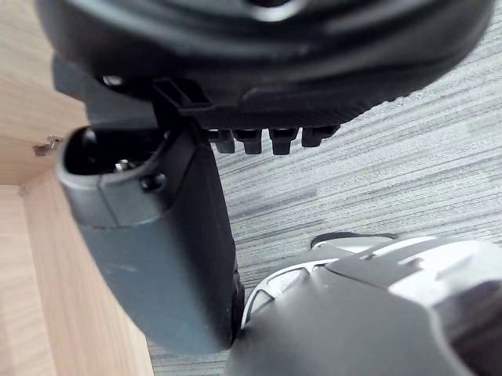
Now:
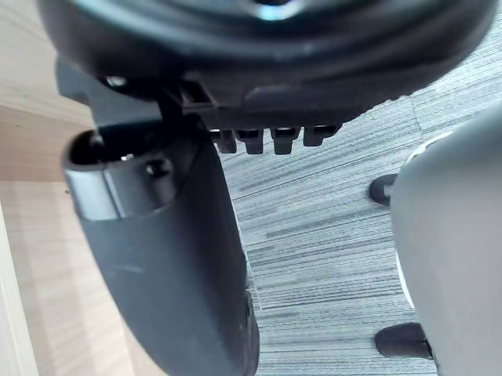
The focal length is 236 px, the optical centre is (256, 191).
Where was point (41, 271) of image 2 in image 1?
out of view
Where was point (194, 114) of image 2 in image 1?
on the gripper
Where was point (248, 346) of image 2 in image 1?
on the gripper
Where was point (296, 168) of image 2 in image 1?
hidden
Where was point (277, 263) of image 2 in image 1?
hidden
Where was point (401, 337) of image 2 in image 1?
hidden
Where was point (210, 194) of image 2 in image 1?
on the gripper
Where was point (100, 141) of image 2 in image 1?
on the gripper
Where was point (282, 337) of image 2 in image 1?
hidden
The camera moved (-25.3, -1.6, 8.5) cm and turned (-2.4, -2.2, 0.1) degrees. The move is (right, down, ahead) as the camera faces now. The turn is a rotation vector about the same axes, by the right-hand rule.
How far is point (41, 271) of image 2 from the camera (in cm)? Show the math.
Same point in image 1: out of view, so can't triangulate
Depth by eye ~ 57.1 cm
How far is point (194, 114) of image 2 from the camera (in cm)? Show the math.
Same point in image 1: it moves with the camera, so can't triangulate
Depth by eye ~ 6.2 cm
